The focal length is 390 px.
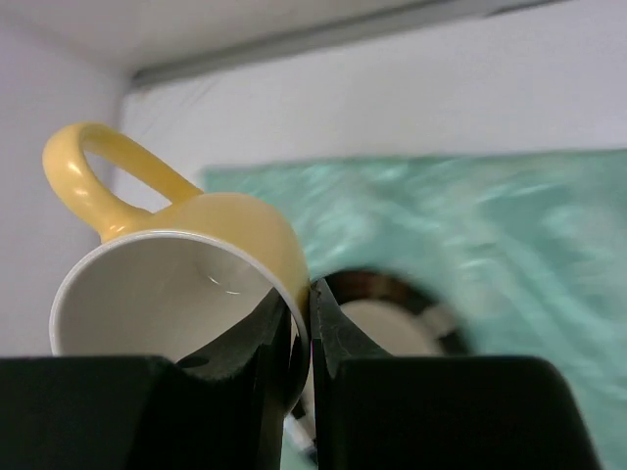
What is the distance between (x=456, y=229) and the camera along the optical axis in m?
0.355

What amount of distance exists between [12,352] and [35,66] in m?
0.451

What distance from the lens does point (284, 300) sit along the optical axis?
110mm

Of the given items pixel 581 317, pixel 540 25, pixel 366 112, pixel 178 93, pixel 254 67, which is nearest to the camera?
pixel 581 317

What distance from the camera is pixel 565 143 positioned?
322mm

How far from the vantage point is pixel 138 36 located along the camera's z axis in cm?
49.9

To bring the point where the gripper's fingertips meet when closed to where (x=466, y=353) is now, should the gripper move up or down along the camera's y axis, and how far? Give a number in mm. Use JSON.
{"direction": "down", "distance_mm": 85}

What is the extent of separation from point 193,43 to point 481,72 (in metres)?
0.364

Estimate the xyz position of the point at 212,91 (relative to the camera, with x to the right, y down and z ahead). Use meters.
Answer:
(-0.149, -0.211, 0.556)

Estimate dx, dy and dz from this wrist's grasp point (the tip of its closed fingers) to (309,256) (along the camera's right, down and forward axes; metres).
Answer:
(-0.002, 0.001, 0.287)

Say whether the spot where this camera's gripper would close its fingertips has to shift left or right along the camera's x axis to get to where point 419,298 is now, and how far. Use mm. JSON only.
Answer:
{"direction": "right", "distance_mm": 105}

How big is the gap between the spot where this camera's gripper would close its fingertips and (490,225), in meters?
0.251

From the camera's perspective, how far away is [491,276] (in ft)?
1.106

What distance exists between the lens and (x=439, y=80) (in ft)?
1.261

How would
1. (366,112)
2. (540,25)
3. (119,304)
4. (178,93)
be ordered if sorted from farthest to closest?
(178,93), (366,112), (540,25), (119,304)

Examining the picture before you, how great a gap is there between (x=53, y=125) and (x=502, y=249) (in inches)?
27.52

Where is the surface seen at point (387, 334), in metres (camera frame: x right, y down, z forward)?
(0.071, 0.095, 0.381)

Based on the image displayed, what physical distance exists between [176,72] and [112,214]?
55.0cm

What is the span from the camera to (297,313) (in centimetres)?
11.0

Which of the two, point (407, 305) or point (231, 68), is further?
point (231, 68)

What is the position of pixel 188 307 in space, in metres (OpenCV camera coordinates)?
(-0.054, 0.030, 0.164)

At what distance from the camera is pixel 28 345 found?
2.039ft

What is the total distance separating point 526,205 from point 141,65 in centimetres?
55.3

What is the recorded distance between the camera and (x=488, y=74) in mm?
360

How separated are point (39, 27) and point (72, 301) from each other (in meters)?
0.552

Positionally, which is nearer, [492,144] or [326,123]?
[492,144]

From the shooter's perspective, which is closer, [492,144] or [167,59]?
[492,144]
